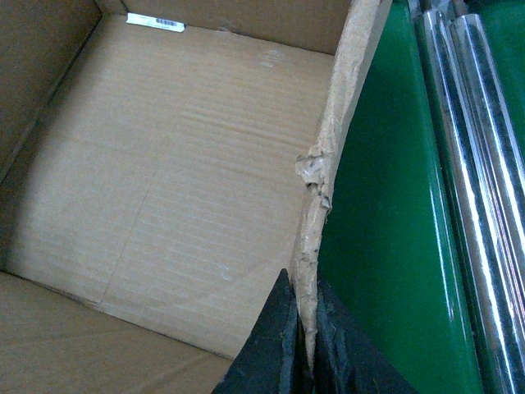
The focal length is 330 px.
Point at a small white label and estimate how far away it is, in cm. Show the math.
Pixel: (134, 18)
Edge pixels: (128, 17), (184, 27)
Size in pixels = √((184 − 128)² + (27 − 17)²) = 57 px
Actual size ≈ 6.7 cm
Distance from the camera = focal length × actual size / size in pixels = 330 × 6.7 / 57 = 38.8 cm
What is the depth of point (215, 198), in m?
0.292
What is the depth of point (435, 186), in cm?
31.6
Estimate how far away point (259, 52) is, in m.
0.343
